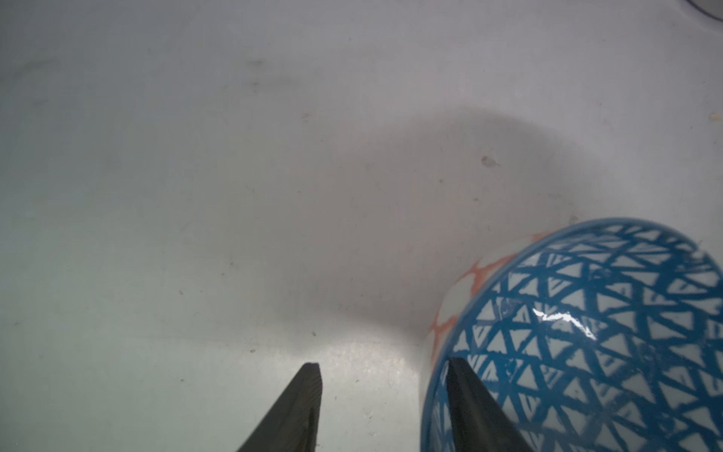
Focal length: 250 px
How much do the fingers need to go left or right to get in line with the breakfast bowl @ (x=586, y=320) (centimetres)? right: 10.5
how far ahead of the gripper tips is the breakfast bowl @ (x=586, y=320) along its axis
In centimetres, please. 2.8
